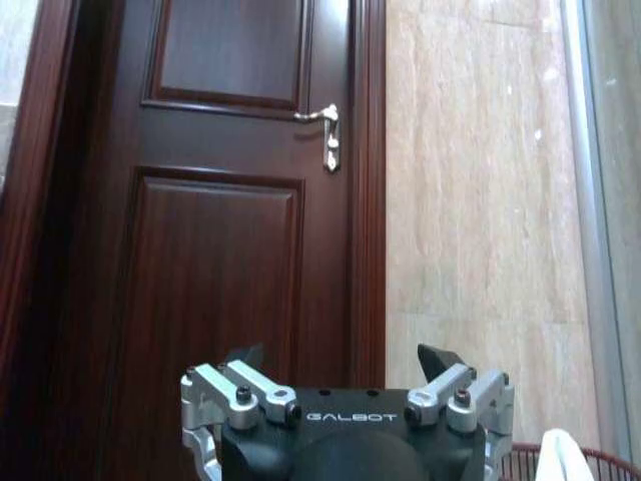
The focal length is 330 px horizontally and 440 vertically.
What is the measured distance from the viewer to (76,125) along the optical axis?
777mm

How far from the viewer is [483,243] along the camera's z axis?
76.9 cm

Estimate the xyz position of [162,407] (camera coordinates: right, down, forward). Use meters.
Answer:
(-0.381, 0.287, 0.759)

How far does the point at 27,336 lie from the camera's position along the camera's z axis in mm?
667

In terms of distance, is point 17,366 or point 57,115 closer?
point 17,366

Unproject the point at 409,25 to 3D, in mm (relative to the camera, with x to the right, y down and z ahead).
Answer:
(225, -435, 850)

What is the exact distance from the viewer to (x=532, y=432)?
0.705m

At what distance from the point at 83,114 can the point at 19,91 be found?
11.5 centimetres

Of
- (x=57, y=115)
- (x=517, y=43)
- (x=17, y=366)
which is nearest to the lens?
(x=17, y=366)

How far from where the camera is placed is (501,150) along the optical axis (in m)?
0.812

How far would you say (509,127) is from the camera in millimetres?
825

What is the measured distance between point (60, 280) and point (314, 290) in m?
0.590

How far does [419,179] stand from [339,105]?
11.13 inches

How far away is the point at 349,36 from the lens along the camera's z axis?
936 mm

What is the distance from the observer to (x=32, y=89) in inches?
28.20

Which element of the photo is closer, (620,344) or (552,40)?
(620,344)

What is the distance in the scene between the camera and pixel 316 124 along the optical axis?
0.887 meters

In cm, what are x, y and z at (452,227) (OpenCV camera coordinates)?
(30.5, -3.1, 77.0)

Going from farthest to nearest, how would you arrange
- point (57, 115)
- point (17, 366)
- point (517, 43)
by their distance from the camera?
point (517, 43), point (57, 115), point (17, 366)

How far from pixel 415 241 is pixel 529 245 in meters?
0.284

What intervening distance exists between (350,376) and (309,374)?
0.110 m

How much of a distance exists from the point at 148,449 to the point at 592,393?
1.022 metres
